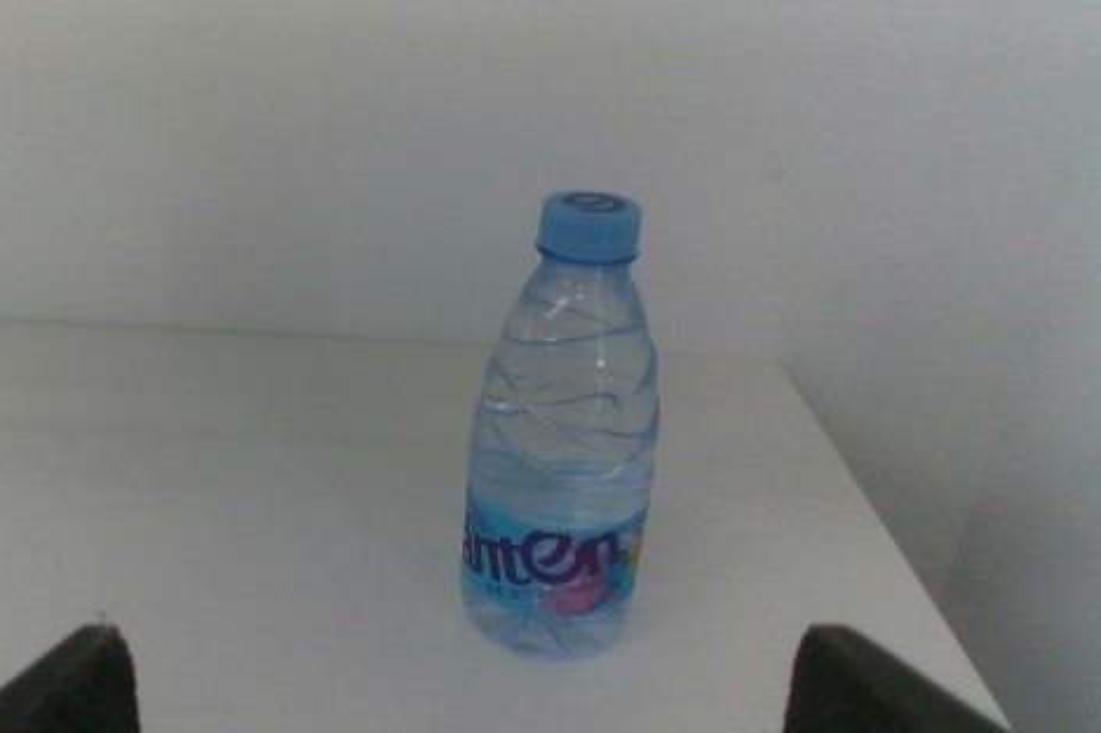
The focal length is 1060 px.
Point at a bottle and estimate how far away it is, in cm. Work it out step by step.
Location: (564, 412)
Edges: (543, 657), (587, 194)
Span in pixels = √((587 - 543)² + (657 - 194)²) = 465 px
Actual span ≈ 16.7 cm
Distance from the camera = focal length × actual span / span in pixels = 1060 × 16.7 / 465 = 38.1 cm
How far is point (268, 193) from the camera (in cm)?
60.9
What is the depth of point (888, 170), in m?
0.59
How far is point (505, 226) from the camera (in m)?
0.61
